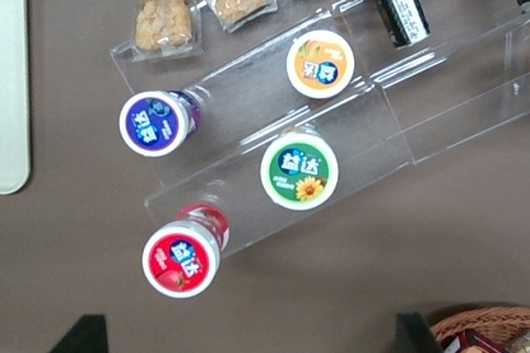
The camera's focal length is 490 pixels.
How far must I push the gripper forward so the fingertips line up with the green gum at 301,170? Approx. 19.5 cm.
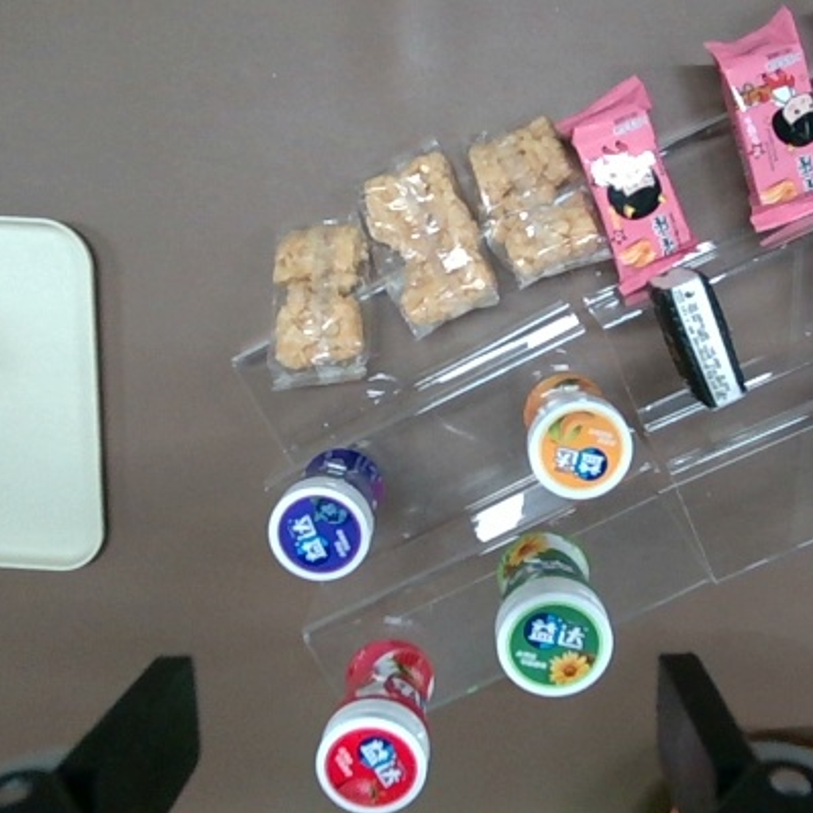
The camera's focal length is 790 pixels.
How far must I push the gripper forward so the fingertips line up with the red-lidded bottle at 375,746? Approx. 20.9 cm.
